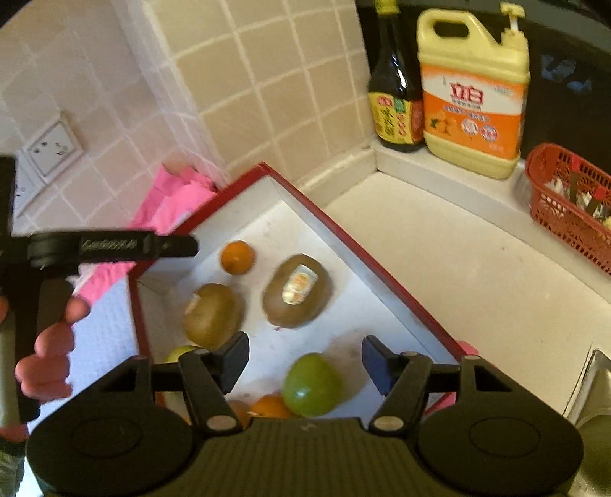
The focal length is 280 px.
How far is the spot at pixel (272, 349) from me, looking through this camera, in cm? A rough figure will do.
26 cm from the camera.

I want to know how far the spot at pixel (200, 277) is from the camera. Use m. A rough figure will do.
It's roughly 0.34 m from the lens.

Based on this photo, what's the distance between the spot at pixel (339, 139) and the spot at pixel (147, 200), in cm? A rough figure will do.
Straight line: 33 cm.

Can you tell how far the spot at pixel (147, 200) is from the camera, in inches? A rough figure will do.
About 17 in.

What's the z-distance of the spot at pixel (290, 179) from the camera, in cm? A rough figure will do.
38 cm or so.

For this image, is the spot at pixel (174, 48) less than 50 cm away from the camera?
Yes.

